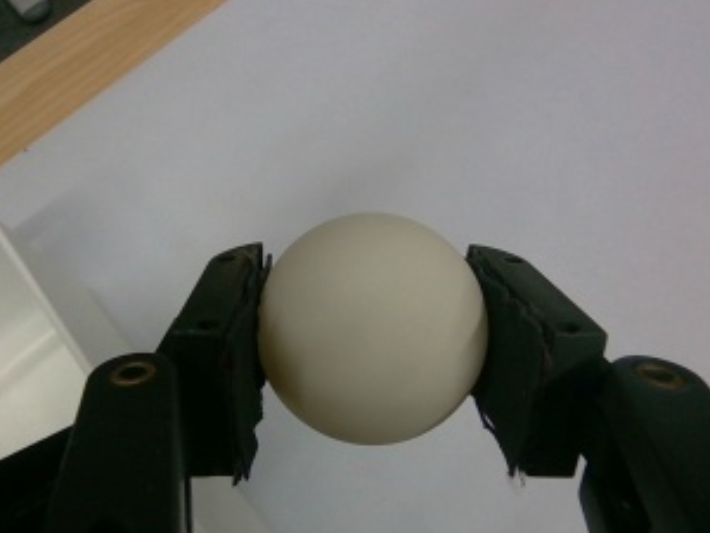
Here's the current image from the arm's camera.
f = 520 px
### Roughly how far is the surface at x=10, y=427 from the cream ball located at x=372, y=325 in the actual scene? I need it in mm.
241

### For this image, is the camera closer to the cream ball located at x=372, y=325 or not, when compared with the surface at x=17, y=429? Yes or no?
yes

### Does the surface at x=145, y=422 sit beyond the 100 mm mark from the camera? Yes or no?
no

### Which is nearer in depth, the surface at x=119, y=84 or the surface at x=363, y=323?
surface at x=363, y=323

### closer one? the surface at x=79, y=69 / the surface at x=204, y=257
surface at x=204, y=257

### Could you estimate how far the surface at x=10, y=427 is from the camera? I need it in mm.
238

